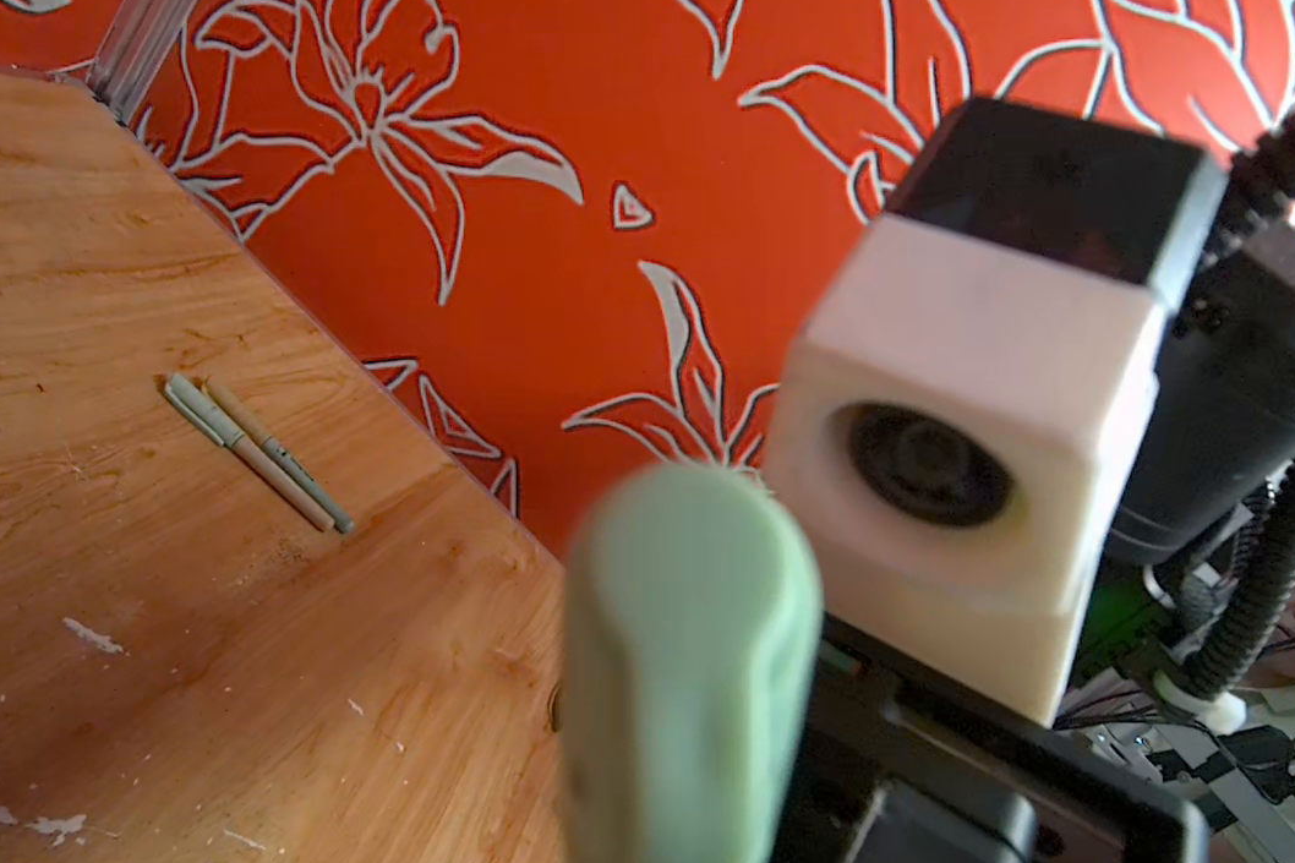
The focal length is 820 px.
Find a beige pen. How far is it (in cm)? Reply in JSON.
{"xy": [182, 393], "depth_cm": 54.5}
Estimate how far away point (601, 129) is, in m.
0.731
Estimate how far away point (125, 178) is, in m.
0.675
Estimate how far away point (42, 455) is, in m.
0.441
